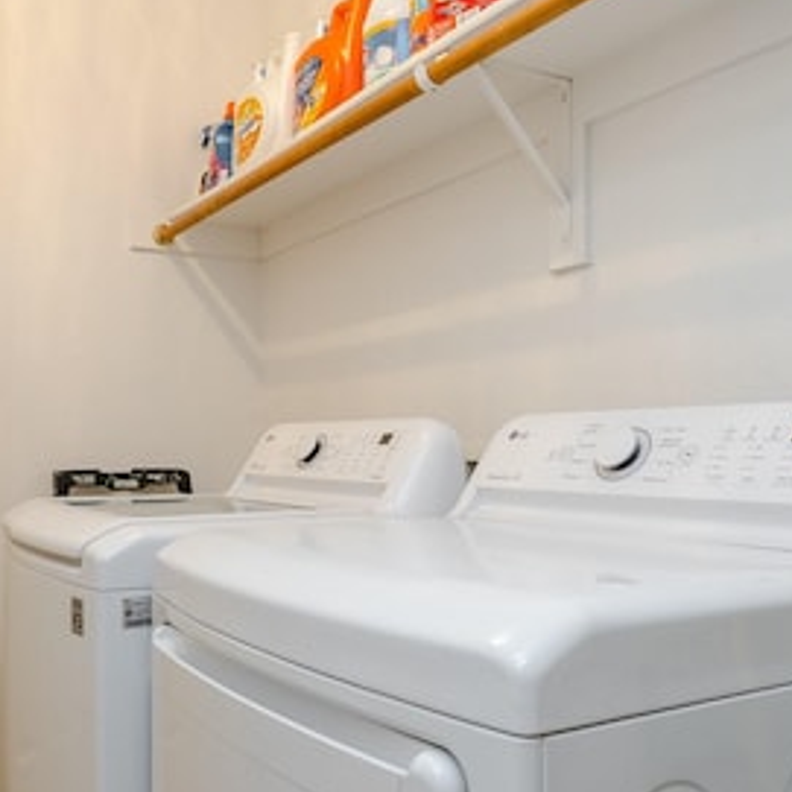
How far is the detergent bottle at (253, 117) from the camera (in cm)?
207.4
